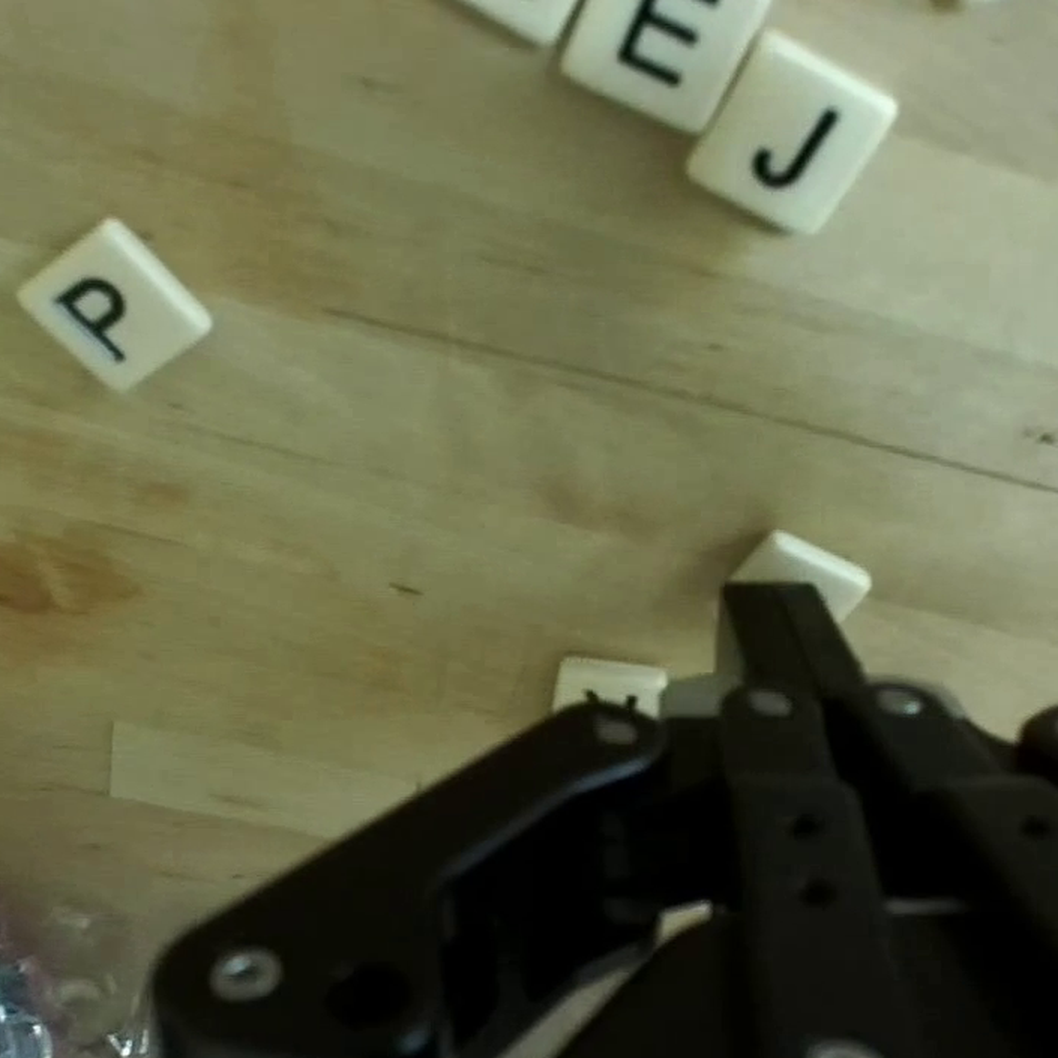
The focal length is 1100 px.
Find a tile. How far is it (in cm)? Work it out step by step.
Pixel: (806, 117)
Edge pixels: (728, 101), (857, 177)
Apparent size = √((857 − 728)² + (177 − 101)²) = 150 px
Real size ≈ 1.8 cm
Distance from the camera = focal length × real size ÷ apparent size = 1100 × 1.8 ÷ 150 = 13.2 cm
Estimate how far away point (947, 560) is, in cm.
17.6
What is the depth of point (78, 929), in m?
0.25
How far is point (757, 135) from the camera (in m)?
0.13
